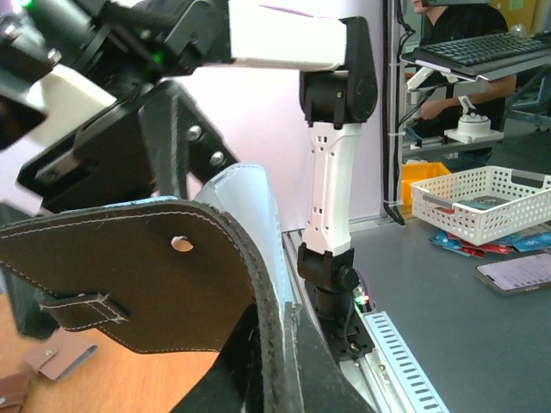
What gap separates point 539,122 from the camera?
11.540 ft

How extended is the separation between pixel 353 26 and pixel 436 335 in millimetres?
470

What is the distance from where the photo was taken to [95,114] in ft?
0.620

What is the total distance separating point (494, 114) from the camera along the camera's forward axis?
1413mm

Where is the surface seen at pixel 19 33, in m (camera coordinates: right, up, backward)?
(-0.116, 0.078, -0.153)

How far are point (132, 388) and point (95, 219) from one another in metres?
0.515

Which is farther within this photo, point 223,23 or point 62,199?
point 223,23

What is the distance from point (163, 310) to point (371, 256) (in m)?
0.659

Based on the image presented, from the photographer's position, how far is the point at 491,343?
0.502 meters

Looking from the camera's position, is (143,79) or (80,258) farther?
(143,79)

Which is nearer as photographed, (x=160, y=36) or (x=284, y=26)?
(x=160, y=36)

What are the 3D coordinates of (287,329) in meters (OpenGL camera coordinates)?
(0.003, -0.028, -0.075)

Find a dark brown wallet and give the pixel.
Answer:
[12, 391]

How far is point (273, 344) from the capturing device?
6.8cm

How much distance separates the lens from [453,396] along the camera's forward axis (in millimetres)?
440

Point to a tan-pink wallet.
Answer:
(62, 357)

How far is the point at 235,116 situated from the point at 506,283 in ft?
2.022

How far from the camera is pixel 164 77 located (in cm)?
26.6

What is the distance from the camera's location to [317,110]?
1.466 ft
